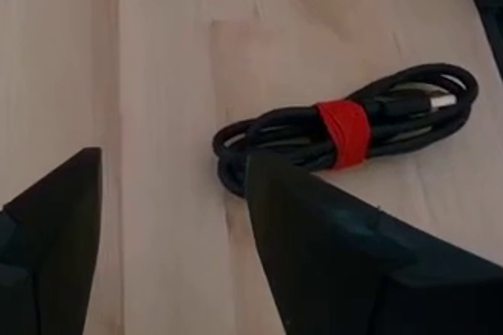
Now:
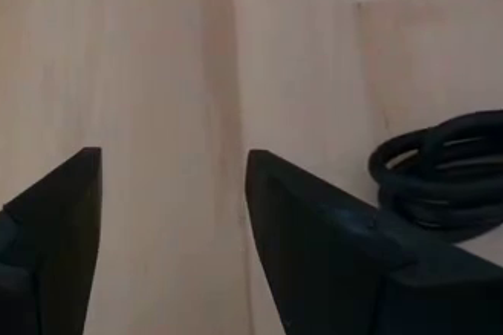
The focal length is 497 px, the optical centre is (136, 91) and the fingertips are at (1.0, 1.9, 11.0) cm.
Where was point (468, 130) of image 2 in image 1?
[278, 121]
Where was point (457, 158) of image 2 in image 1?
[270, 140]
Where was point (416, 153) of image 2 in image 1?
[244, 136]
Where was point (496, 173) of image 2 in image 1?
[293, 150]
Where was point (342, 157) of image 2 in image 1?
[193, 140]
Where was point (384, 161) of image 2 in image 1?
[223, 141]
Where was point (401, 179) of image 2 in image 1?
[233, 154]
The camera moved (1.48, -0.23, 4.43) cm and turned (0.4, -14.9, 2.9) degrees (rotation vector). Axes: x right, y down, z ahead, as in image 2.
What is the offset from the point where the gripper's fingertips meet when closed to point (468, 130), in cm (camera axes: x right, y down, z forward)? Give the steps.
In image 1: (278, 121)
Lens distortion: small, but the point shifts too little to triangulate reliably
Depth ≈ 15.2 cm
Right of the camera = (x - centre x) · depth / focal length = (468 - 136) · 15.2 / 497 = 10.2 cm
Down from the camera = (y - centre y) · depth / focal length = (130 - 91) · 15.2 / 497 = 1.2 cm
Offset = (right, down, depth) - fingertips = (10.2, 1.2, 15.2) - (1.0, 1.9, 11.0) = (9.2, -0.7, 4.2) cm
Is that point where the fingertips would close? no
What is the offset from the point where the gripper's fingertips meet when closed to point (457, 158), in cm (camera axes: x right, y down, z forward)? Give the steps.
In image 1: (270, 140)
Lens distortion: small, but the point shifts too little to triangulate reliably
Depth ≈ 15.4 cm
Right of the camera ≈ 10.1 cm
Down from the camera ≈ 2.1 cm
Offset = (right, down, depth) - fingertips = (10.1, 2.1, 15.4) - (1.0, 1.9, 11.0) = (9.1, 0.2, 4.4) cm
Is that point where the fingertips would close? no
